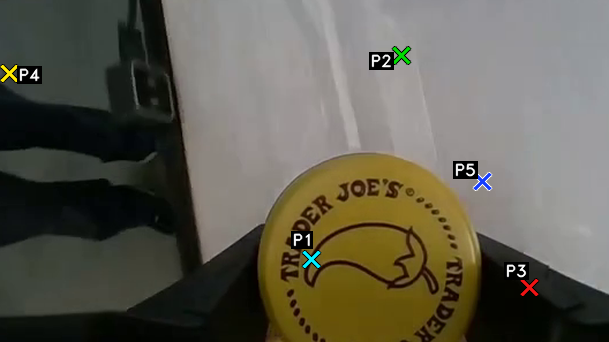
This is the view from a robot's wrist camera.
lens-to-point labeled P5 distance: 28.1cm
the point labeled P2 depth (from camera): 30.0cm
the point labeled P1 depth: 8.2cm
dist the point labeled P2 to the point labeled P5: 11.8cm
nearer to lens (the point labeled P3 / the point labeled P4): The point labeled P3
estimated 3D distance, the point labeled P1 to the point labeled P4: 188.5cm
